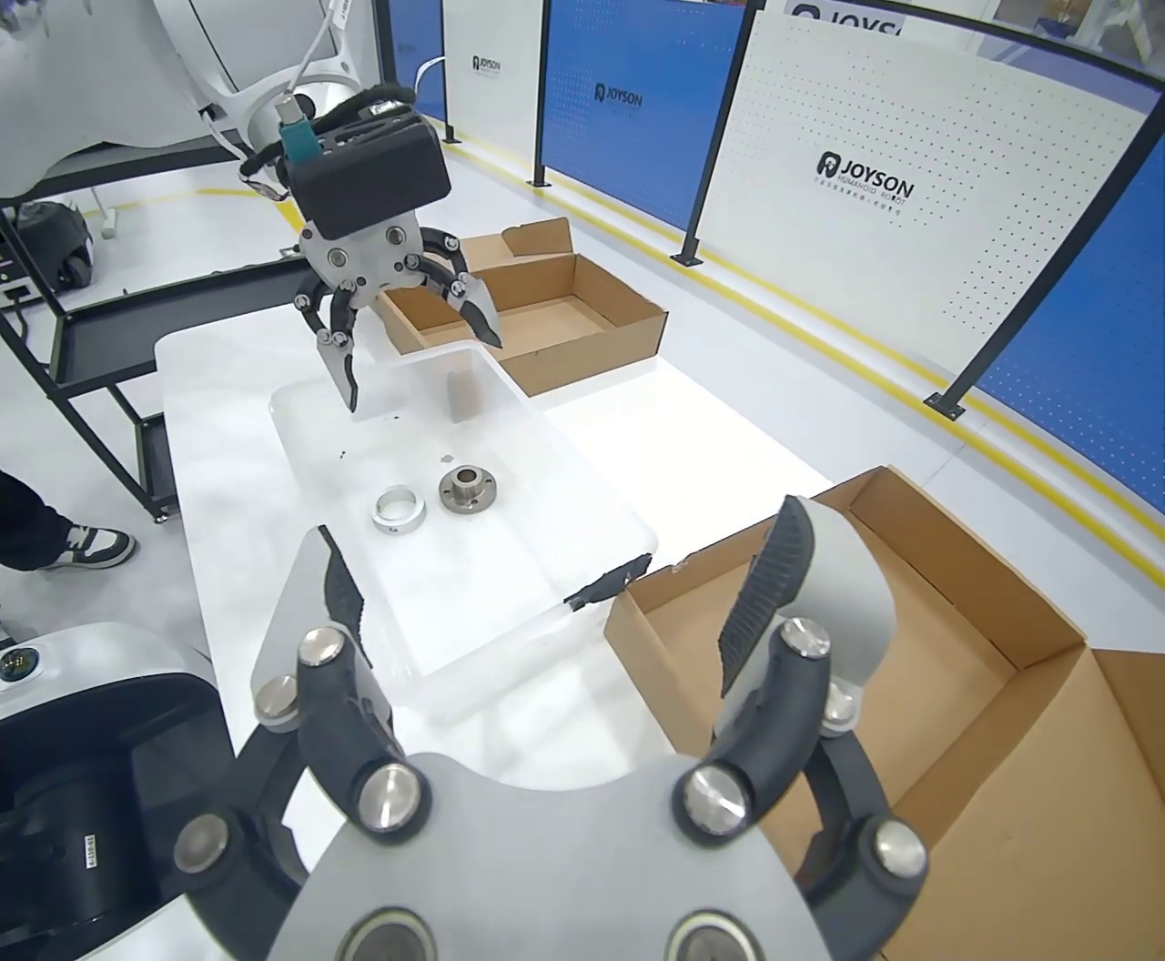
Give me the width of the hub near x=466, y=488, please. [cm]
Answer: 5.6 cm
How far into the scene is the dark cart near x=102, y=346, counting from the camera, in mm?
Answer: 1009 mm
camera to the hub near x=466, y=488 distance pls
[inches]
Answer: 16.4 in
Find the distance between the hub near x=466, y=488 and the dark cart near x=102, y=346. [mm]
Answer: 1260 mm
